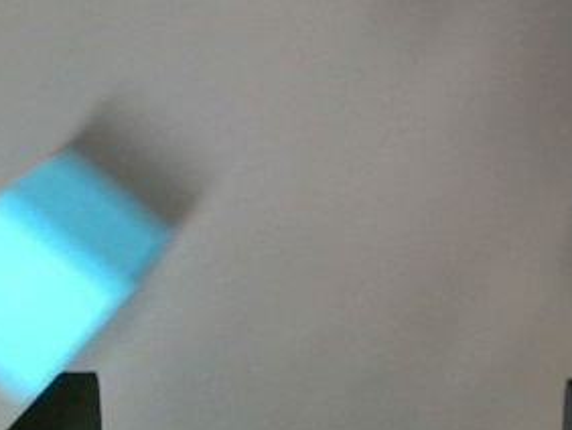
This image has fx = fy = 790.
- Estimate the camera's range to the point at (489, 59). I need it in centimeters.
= 31.6
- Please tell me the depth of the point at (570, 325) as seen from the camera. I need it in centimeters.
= 35.1
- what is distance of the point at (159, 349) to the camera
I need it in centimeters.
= 37.8
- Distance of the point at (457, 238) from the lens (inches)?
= 13.5
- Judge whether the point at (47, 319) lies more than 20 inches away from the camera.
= no
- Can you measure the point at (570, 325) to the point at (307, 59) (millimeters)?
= 168
